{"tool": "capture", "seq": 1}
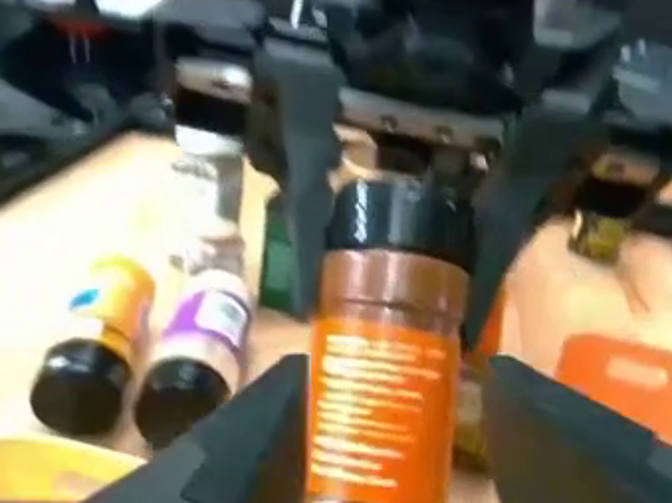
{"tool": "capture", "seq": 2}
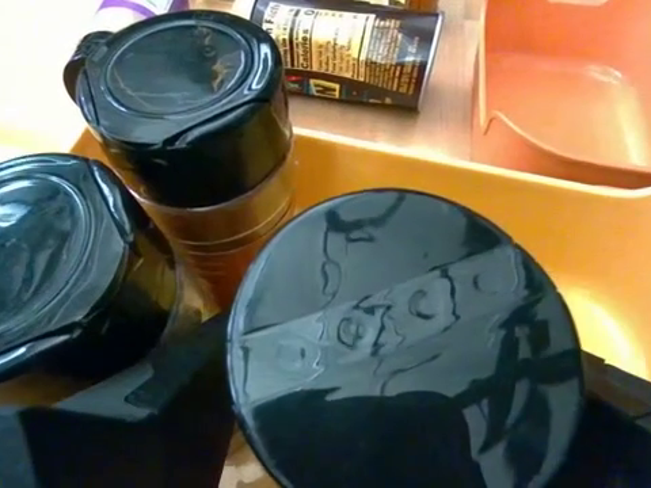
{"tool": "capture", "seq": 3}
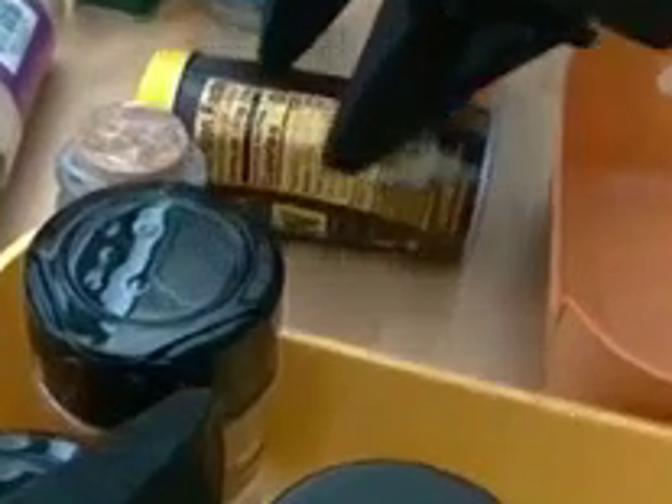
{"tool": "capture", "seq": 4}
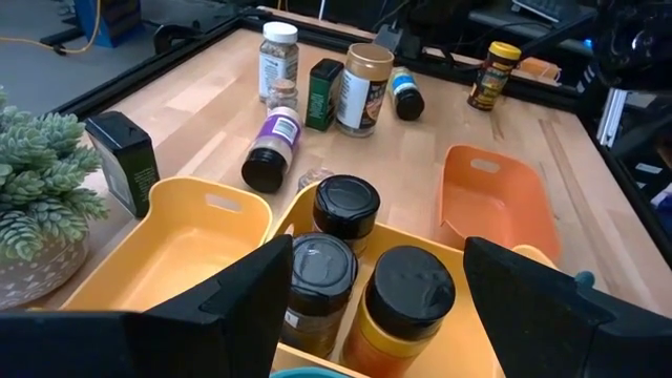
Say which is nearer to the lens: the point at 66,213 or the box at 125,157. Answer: The point at 66,213.
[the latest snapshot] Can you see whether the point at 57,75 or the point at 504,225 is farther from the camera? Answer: The point at 57,75.
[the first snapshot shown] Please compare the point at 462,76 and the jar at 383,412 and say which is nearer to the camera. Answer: The jar at 383,412.
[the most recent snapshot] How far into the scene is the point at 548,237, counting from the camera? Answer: About 12.1 inches.
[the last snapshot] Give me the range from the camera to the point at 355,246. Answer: About 9.1 inches.
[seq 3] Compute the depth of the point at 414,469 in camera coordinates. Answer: About 5.6 inches.
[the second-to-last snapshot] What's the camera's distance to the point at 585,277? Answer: About 13.2 inches.
